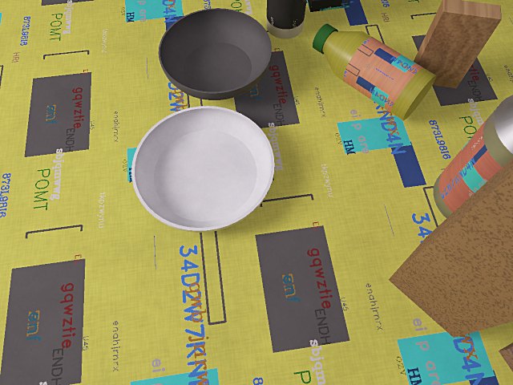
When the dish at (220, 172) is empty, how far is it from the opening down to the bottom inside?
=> 2 centimetres.
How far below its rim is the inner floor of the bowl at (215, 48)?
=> 3 centimetres.
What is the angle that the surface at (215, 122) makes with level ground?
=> 40 degrees.
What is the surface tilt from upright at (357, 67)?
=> 33 degrees.
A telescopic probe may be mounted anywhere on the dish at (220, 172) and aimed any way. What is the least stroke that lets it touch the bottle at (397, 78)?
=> 11 centimetres.
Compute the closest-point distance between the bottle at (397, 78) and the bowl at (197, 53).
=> 5 centimetres.
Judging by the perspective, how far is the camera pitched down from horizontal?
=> 64 degrees.
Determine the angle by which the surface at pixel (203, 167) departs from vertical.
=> 90 degrees.
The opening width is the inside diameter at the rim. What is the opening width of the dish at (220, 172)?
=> 13 centimetres.
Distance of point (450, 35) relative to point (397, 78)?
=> 7 centimetres.
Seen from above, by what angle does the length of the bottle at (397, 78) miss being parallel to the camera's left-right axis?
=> 42 degrees.
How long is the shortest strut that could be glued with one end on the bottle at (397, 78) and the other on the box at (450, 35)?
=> 1 centimetre.
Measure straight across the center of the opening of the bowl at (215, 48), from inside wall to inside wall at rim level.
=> 12 centimetres.
